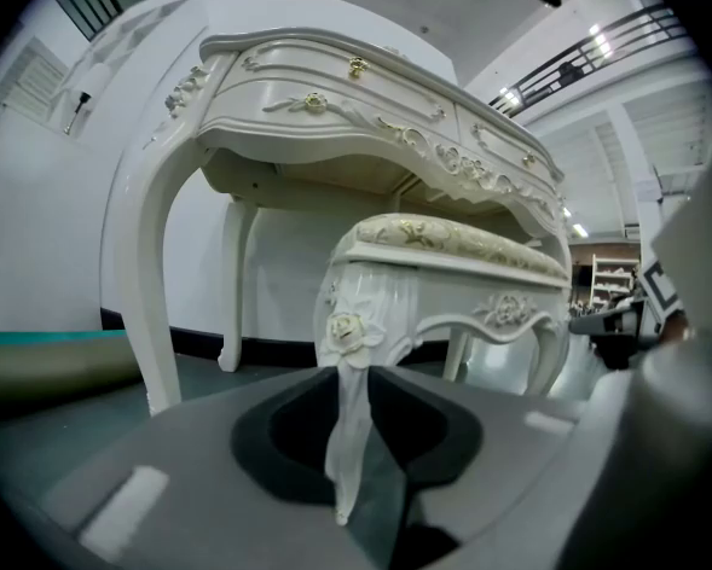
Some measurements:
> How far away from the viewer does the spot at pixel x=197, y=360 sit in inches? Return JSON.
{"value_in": 18.7}
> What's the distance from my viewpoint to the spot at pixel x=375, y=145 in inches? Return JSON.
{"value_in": 9.2}
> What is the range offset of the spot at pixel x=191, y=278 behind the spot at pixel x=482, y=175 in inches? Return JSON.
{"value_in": 9.6}
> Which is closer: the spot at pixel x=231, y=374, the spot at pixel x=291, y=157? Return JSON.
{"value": "spot at pixel x=291, y=157"}
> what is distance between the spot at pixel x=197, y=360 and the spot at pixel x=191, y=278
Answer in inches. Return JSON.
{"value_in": 11.3}
